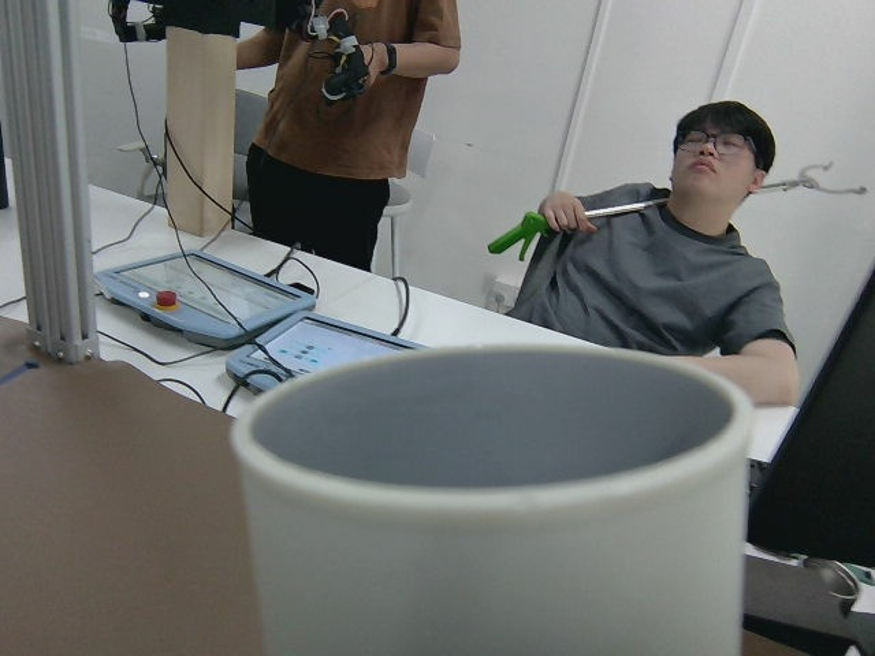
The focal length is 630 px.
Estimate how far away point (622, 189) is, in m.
1.473
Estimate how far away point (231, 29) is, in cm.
121.6
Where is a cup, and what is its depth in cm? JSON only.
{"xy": [494, 499], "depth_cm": 7.9}
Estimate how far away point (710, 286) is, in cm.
124.4
